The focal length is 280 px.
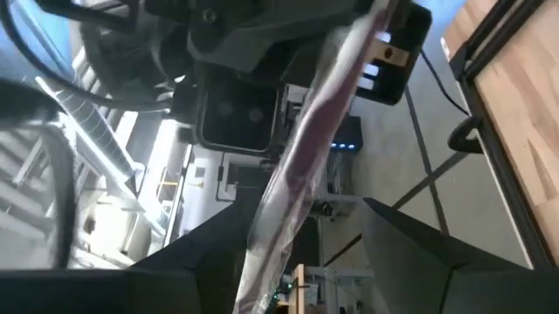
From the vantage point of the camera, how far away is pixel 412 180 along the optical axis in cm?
246.7

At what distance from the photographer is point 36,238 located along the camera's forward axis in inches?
114.13

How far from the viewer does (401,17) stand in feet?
0.518

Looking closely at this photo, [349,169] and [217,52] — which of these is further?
[349,169]

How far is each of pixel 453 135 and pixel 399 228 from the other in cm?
61.9

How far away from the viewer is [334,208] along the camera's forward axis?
159.90 inches

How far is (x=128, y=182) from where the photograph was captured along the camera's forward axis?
3.549m

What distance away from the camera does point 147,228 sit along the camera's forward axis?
423.6 cm

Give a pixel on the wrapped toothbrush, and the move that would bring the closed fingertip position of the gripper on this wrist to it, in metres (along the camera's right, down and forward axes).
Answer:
[306,166], offset (-0.003, -0.017, -0.030)

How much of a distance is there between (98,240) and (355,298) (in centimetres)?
317.2

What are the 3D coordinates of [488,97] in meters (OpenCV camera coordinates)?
(0.420, -0.127, 0.567)

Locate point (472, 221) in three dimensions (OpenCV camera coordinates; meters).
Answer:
(1.175, 0.379, 1.725)

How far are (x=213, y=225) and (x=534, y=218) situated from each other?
0.570m

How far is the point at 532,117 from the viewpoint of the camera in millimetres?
468

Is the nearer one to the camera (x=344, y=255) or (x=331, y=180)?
(x=344, y=255)

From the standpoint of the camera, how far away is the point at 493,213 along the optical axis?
157.0 cm

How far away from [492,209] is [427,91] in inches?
45.75

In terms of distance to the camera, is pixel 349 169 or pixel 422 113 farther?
pixel 349 169
